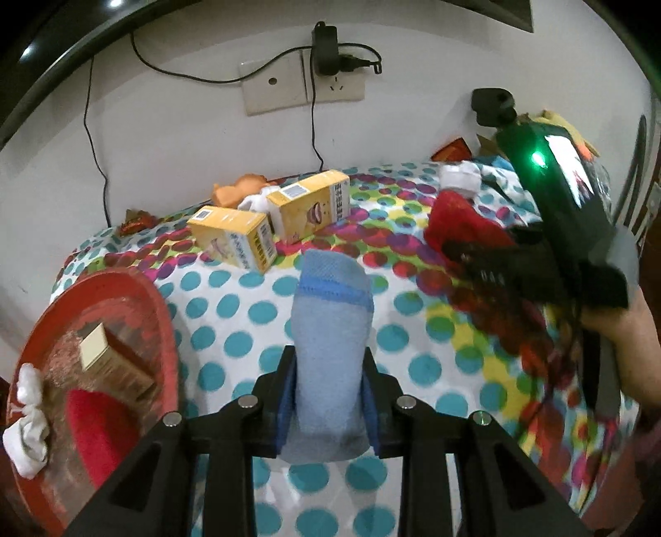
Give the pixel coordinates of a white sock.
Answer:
(25, 426)

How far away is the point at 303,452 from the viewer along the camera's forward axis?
0.263 ft

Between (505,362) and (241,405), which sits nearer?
(241,405)

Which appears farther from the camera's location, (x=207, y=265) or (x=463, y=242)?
(x=207, y=265)

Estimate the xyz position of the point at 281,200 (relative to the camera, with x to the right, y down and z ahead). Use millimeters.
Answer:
(-43, -80, 230)

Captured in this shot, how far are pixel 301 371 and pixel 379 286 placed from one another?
141mm

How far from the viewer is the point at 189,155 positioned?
11.87 inches

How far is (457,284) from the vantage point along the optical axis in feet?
0.683

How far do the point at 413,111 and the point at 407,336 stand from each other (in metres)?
0.364

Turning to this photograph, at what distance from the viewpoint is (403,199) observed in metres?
0.308

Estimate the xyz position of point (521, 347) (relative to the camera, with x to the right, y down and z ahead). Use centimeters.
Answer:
(15.7, 5.1, 15.6)

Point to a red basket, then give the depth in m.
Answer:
(161, 306), 0.170 m

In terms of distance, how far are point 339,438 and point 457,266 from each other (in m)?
0.203

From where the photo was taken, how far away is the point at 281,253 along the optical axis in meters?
0.255

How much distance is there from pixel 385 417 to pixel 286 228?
208mm

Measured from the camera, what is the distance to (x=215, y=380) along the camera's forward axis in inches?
6.60

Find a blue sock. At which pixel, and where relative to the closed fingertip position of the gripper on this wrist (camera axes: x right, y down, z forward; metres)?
[331,343], offset (0.002, -0.014, -0.040)

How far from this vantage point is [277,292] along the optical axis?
0.723ft

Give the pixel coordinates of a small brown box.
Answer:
(112, 364)

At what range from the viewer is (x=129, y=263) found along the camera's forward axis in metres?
0.275

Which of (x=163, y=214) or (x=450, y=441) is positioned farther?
(x=163, y=214)
